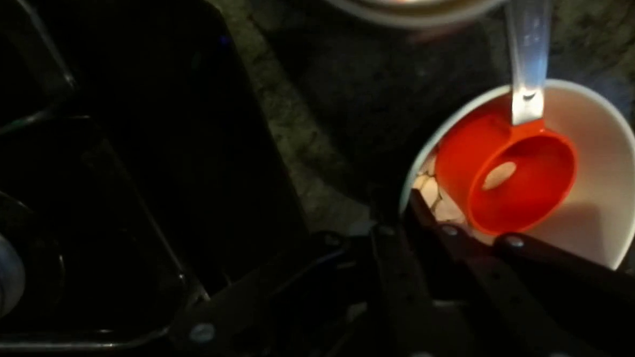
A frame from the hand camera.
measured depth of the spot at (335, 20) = 8 inches.
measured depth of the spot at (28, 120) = 6 inches.
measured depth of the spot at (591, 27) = 9 inches.
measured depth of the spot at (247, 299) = 4 inches.
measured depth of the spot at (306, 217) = 10 inches.
